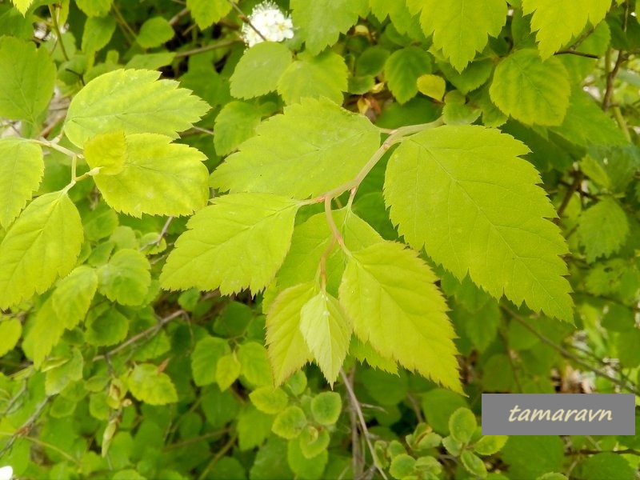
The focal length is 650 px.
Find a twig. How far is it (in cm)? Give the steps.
Location: (142, 334)
Edges: (94, 360), (184, 310)
Apparent span = √((184 - 94)² + (360 - 310)²) = 103 px
Physical span ≈ 3.8 cm
Distance = focal length × physical span / apparent span = 650 × 3.8 / 103 = 24.0 cm
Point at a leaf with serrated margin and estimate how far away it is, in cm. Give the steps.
Location: (480, 214)
Edges: (406, 138), (571, 321)
Apparent span = √((571 - 406)² + (321 - 138)²) = 246 px
Physical span ≈ 5.5 cm
Distance = focal length × physical span / apparent span = 650 × 5.5 / 246 = 14.5 cm
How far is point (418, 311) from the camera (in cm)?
13.5
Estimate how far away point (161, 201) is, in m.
0.152
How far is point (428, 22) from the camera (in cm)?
15.7
